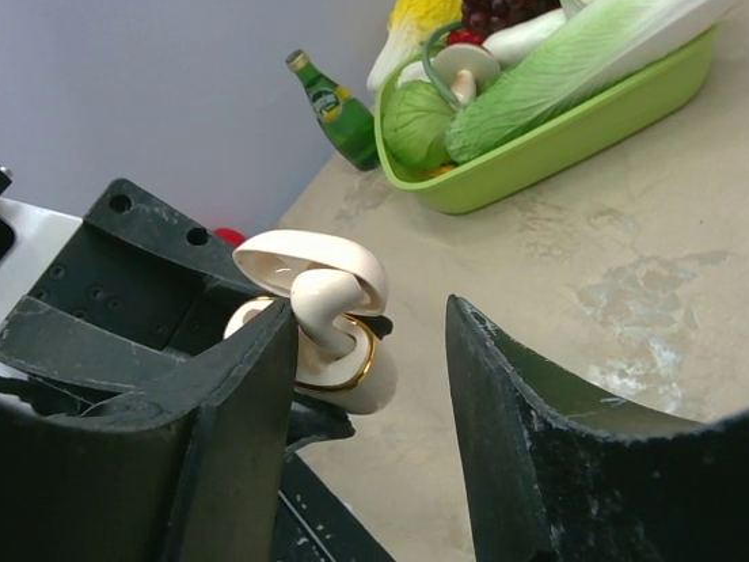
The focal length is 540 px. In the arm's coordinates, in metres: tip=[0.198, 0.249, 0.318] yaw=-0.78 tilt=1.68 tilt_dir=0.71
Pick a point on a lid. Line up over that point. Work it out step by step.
Lid: pixel (277, 255)
Where the gripper would land: (369, 308)
Error right in the image ≈ -0.016 m
Error up in the image ≈ 0.011 m
Image right, in the arm's axes = (cos(yaw), sin(yaw)) = (cos(-0.78), sin(-0.78)) = (0.711, -0.703)
Image up, in the arm's axes = (-sin(yaw), cos(yaw)) = (0.703, 0.711)
Move = error right * image right + error up * image up = -0.016 * (0.711, -0.703) + 0.011 * (0.703, 0.711) = (-0.004, 0.019) m
Goal = tip + move = (0.198, 0.249) + (-0.004, 0.019) = (0.194, 0.268) m
Length of the move = sqrt((-0.004)^2 + 0.019^2) = 0.019 m
Lined up before moving (within 0.02 m)? 0.019 < 0.02, so yes
